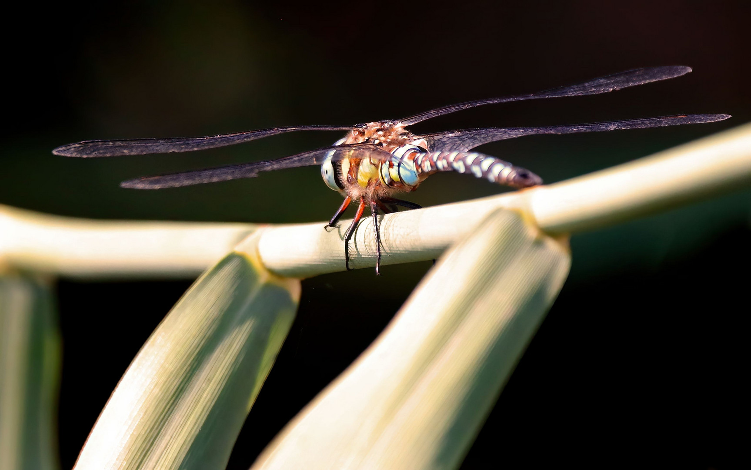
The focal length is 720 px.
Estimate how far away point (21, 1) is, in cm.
12.4
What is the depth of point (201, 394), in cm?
5.9
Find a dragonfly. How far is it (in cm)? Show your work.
Pixel: (389, 149)
Edge pixels: (63, 155), (725, 118)
Size in pixels = sqrt((725 - 63)^2 + (155 - 118)^2) = 663 px
True size ≈ 8.4 cm
Depth = focal length * true size / size in pixels = 720 * 8.4 / 663 = 9.1 cm
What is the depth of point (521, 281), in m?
0.054
